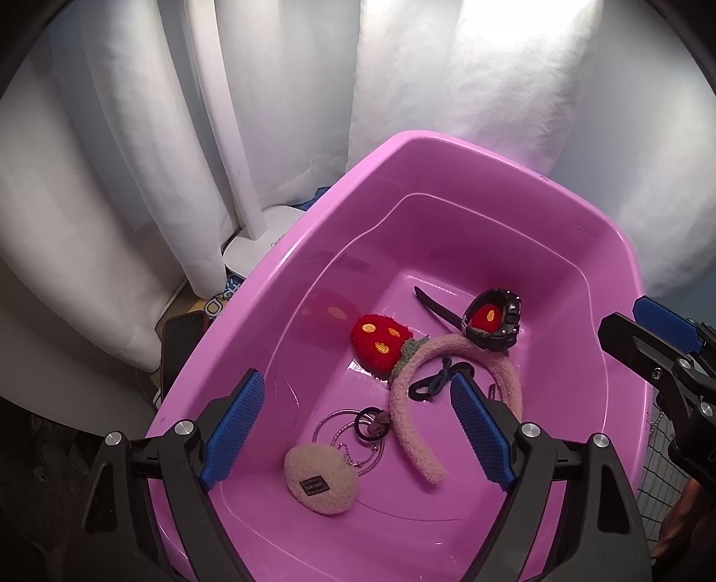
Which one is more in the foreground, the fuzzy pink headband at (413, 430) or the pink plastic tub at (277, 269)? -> The pink plastic tub.
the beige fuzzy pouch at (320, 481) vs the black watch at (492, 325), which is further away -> The black watch.
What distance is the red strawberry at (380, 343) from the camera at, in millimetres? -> 272 millimetres.
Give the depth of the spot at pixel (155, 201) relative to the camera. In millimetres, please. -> 191 millimetres.
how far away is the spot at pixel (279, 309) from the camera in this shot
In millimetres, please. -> 145 millimetres.
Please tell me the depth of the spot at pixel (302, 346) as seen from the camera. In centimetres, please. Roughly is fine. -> 19 centimetres.
